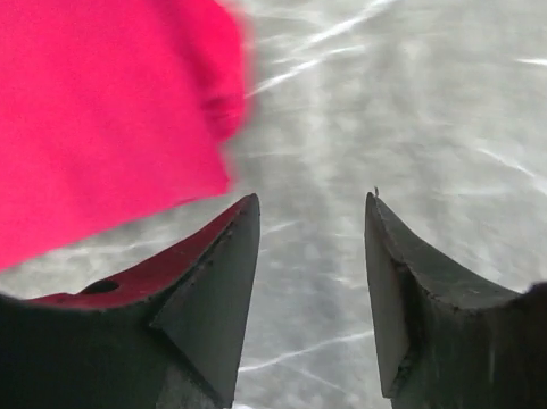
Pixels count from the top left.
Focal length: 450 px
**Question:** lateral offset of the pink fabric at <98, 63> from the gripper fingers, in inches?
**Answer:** left 3.2 inches

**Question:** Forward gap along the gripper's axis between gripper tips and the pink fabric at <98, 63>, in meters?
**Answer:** 0.052 meters

